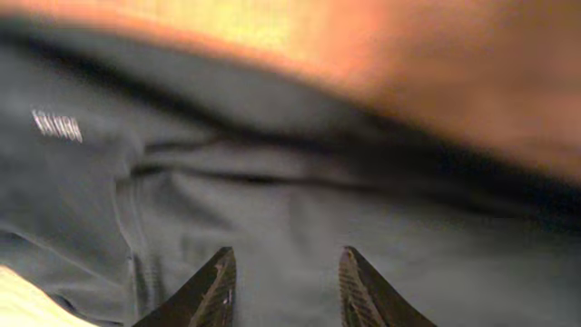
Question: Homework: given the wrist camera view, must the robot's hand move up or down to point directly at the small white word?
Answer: up

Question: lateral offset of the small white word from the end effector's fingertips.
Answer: left: 14.2 centimeters

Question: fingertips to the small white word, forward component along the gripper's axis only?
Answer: around 10.1 centimeters

